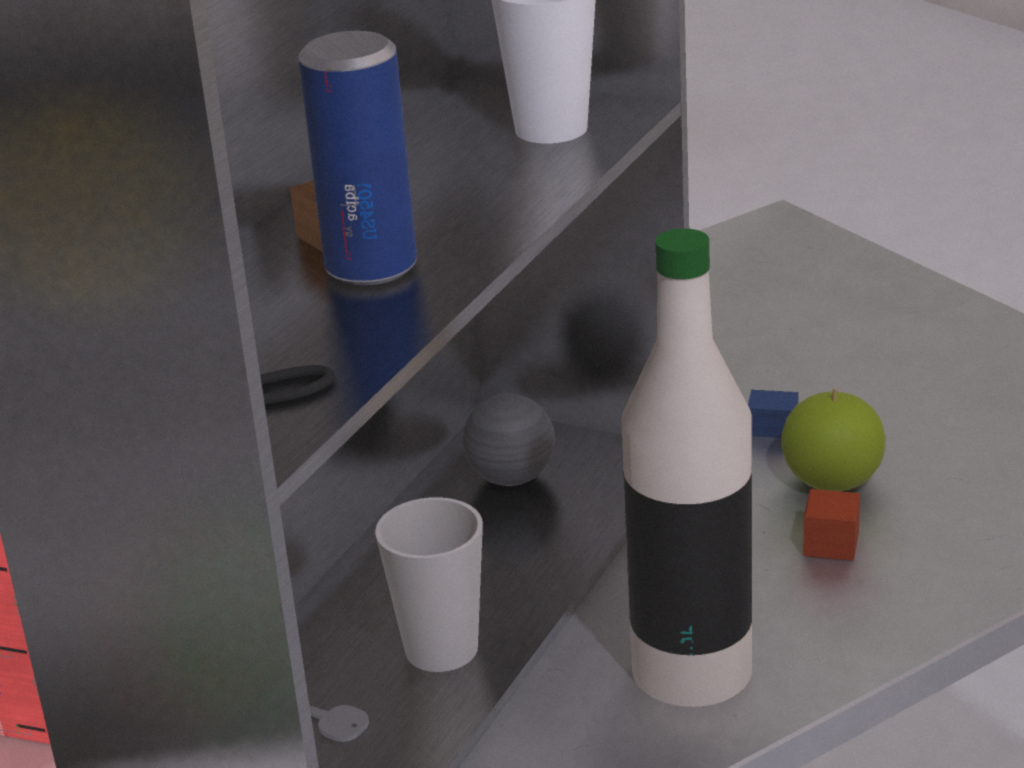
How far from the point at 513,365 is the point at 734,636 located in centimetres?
36.5

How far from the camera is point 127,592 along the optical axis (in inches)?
38.39

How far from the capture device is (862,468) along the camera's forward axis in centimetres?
135.0

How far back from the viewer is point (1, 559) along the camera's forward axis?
112.5 centimetres

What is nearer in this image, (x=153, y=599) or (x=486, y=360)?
(x=153, y=599)

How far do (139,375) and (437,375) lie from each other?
53.9cm

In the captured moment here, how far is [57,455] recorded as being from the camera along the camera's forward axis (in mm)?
948

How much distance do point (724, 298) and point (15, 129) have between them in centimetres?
89.4

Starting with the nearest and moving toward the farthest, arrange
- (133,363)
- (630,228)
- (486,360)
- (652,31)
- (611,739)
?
1. (133,363)
2. (611,739)
3. (652,31)
4. (630,228)
5. (486,360)

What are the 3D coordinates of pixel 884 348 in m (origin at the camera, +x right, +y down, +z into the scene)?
(0.302, -0.029, 1.558)

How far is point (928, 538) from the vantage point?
1.325 m

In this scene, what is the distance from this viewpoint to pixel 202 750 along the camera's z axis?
101.0 cm

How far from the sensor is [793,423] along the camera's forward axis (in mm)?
1363

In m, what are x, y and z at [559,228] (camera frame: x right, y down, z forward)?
(0.028, -0.093, 1.148)

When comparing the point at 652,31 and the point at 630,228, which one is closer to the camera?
the point at 652,31

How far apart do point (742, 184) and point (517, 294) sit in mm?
2765

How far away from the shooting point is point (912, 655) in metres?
1.216

